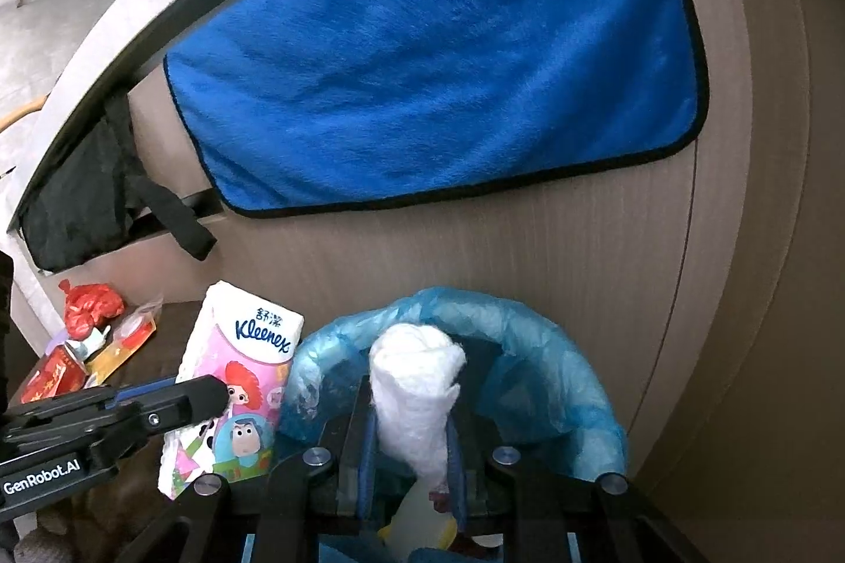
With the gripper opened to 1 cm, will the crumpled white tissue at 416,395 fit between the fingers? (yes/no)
No

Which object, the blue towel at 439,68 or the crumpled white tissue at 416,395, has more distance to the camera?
It would be the blue towel.

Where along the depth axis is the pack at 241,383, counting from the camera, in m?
Around 0.159 m.

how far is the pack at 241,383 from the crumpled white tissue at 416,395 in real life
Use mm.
Close to 106 mm.

